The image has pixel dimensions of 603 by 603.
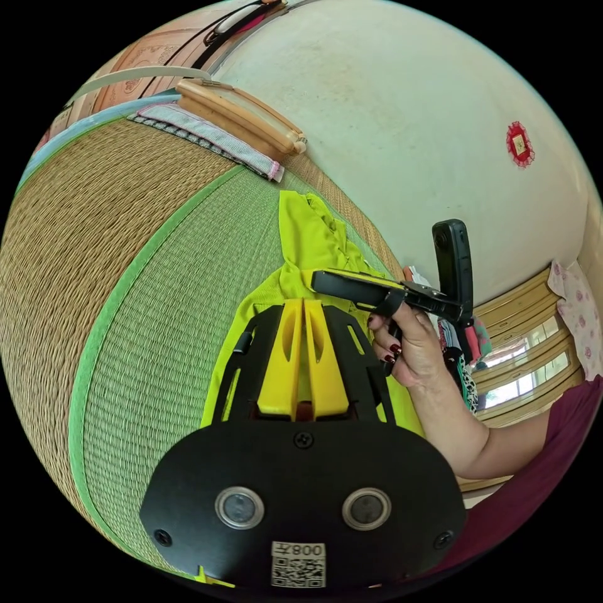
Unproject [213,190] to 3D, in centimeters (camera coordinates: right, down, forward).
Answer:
(-13.0, -16.8, 20.4)

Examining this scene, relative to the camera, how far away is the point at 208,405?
0.394 feet

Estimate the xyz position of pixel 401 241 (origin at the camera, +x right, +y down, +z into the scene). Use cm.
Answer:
(56.7, -38.2, 90.2)

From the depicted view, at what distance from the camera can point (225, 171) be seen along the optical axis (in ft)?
0.781

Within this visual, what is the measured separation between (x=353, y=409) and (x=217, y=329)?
0.138 m

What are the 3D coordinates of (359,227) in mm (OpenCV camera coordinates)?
(218, -310, 633)

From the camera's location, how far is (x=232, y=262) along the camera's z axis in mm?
193

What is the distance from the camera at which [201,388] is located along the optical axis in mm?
123

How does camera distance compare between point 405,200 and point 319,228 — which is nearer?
point 319,228

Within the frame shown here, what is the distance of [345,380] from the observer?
2.82 inches

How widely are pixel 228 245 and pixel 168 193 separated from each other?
111mm

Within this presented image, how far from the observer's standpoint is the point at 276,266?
0.244 m

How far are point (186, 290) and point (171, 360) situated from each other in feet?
0.213

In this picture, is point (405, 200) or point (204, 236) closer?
point (204, 236)

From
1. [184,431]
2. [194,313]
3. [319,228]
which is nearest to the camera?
[184,431]

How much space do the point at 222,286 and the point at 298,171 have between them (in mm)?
478

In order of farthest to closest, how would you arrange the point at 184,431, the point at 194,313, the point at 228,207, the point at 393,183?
the point at 393,183 → the point at 228,207 → the point at 194,313 → the point at 184,431

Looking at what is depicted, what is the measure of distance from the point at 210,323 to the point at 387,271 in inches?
28.56

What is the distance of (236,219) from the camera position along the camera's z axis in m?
0.220

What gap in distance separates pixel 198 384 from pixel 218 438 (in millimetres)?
99

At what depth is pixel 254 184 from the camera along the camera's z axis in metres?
0.281

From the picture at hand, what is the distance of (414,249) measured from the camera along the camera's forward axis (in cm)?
93.7

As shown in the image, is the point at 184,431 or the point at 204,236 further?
the point at 204,236
